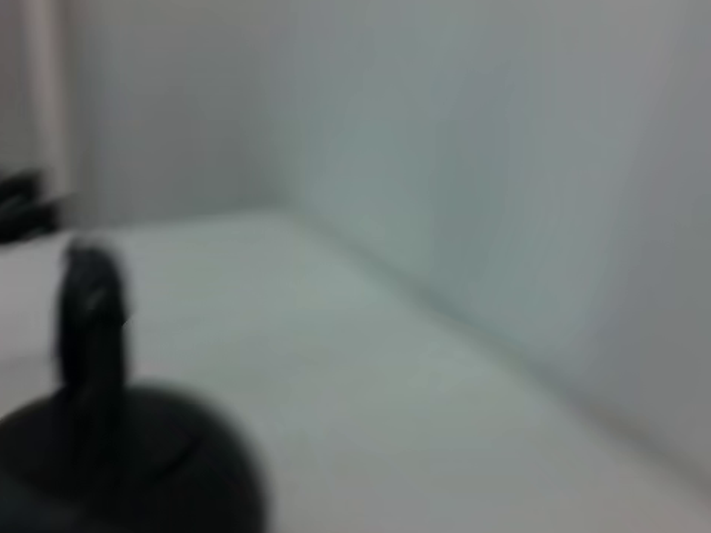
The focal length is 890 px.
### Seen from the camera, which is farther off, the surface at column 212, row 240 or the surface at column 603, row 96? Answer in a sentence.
Checking the surface at column 212, row 240 against the surface at column 603, row 96, the farther from the camera turns out to be the surface at column 212, row 240.

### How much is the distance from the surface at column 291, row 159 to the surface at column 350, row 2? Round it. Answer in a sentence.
The segment joining the surface at column 291, row 159 and the surface at column 350, row 2 has a length of 17 cm.

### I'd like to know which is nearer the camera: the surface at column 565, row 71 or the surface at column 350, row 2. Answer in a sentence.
Looking at the surface at column 565, row 71 and the surface at column 350, row 2, the camera sits closer to the surface at column 565, row 71.

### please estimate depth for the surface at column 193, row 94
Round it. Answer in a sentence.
Along the camera's viewing axis, the surface at column 193, row 94 is 96 cm out.

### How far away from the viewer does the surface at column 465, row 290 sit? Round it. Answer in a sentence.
Measured from the camera, the surface at column 465, row 290 is 61 cm away.

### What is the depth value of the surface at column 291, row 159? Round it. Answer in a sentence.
The camera depth at the surface at column 291, row 159 is 79 cm.

